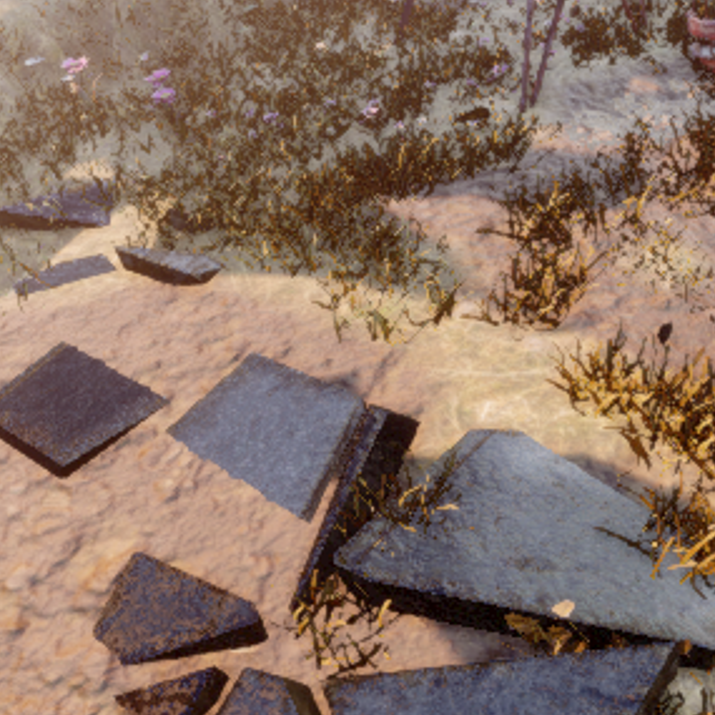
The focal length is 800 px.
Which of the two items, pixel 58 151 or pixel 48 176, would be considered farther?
pixel 58 151

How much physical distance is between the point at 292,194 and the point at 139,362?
10.5 ft

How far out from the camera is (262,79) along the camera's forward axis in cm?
1286

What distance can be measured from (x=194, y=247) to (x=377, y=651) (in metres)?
5.54

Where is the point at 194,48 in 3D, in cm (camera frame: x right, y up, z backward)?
(-240, 456, -1367)

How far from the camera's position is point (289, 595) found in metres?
5.07

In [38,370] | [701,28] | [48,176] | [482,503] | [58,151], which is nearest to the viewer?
[482,503]

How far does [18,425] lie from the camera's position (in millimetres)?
7002

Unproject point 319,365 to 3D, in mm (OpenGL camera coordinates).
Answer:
(-295, -118, -7050)

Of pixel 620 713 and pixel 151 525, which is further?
pixel 151 525

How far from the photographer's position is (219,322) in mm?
7909

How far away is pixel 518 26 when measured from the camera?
12.9m

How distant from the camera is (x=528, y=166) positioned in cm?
933

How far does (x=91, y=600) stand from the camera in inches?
213

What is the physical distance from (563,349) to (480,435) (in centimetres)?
124

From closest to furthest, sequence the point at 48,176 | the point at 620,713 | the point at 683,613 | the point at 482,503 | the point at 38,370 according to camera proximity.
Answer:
the point at 620,713, the point at 683,613, the point at 482,503, the point at 38,370, the point at 48,176

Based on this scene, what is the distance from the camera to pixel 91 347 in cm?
798

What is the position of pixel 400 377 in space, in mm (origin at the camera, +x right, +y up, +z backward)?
(374, -210, -6692)

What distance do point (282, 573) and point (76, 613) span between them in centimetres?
139

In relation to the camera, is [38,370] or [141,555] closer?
[141,555]

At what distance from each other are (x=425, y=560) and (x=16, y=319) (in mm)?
5710

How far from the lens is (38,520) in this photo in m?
6.15

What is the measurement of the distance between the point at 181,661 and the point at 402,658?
1391 millimetres
